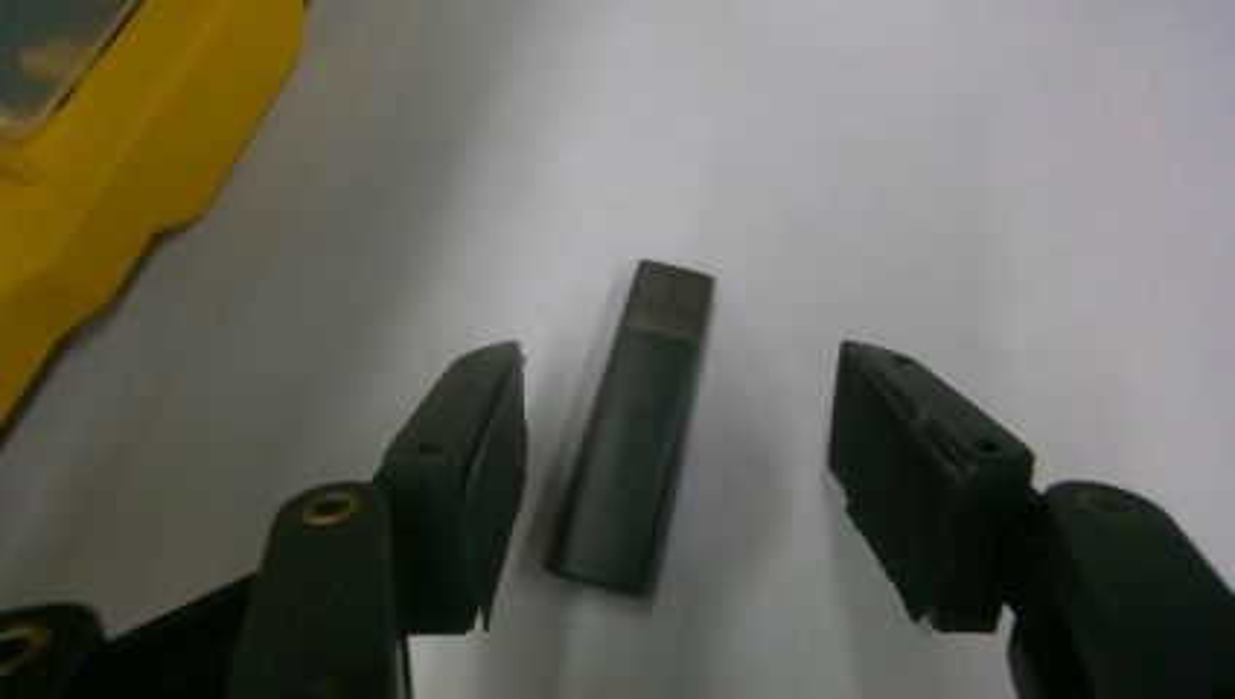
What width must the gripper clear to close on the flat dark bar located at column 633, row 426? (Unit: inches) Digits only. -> 0.7
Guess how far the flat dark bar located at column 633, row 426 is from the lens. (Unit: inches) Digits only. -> 4.4
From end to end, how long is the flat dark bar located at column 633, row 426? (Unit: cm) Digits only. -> 6.0
